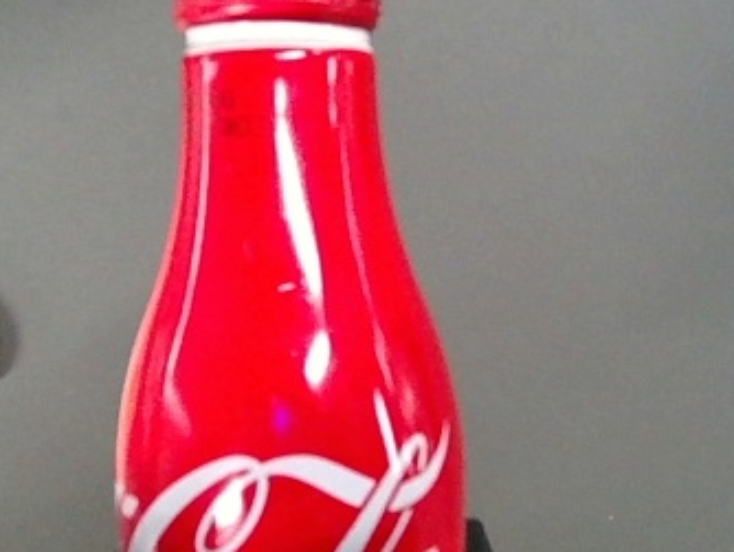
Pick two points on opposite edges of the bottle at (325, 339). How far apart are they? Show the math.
Actual size ≈ 4.0 cm
Endpoints: (137, 339), (438, 339)
Size in the image = 438 - 137 = 301 px
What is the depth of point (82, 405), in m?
0.502
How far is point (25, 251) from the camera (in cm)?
47.8
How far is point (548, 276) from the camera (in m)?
0.506
